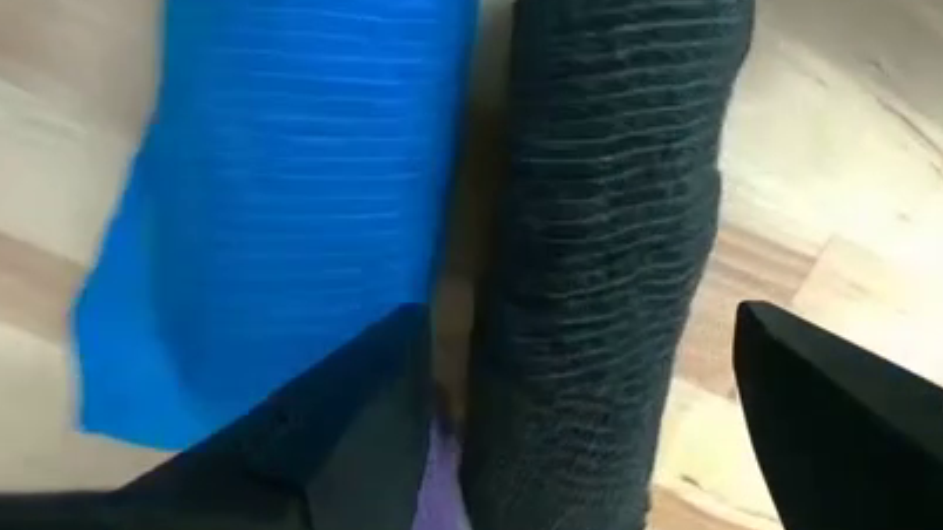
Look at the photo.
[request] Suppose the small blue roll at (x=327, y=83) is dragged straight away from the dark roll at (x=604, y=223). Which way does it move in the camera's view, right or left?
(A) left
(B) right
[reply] (A)
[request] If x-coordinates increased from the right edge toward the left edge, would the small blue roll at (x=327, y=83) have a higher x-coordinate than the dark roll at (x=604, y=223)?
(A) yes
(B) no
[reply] (A)
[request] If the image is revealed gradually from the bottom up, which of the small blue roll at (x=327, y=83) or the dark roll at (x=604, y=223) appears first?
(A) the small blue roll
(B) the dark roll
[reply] (B)
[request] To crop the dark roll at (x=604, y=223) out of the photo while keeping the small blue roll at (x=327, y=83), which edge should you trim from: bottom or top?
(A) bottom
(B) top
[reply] (A)
